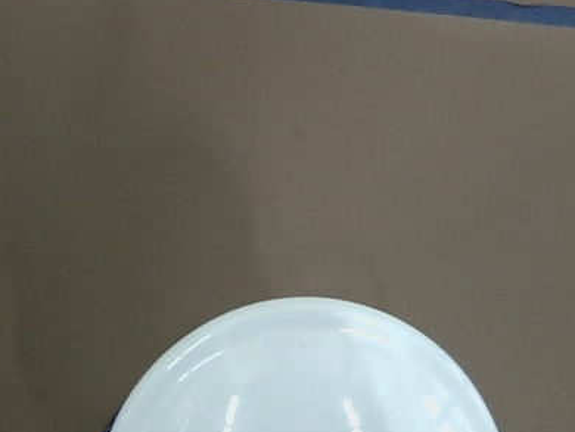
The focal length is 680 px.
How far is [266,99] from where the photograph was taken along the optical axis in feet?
1.040

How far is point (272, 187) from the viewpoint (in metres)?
0.319

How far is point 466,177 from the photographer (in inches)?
12.76

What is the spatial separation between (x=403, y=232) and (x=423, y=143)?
0.043 meters

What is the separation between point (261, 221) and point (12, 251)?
0.378ft

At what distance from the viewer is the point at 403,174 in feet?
1.057

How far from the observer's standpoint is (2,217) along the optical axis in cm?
31.1

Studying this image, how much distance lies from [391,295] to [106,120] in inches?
6.12

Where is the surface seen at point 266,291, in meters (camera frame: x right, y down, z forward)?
(-0.010, 0.035, 0.320)

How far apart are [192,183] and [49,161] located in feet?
0.218

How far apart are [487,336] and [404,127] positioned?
10.6 centimetres

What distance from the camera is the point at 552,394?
33.0 cm

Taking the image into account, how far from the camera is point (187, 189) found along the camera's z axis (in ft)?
1.037

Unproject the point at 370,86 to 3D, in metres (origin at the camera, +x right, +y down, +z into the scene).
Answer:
(0.039, -0.061, 0.320)

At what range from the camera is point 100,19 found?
31.1cm

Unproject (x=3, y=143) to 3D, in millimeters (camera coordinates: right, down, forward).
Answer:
(-130, -33, 310)

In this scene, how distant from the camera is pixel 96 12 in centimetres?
31.1

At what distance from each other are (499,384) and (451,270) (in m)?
0.058
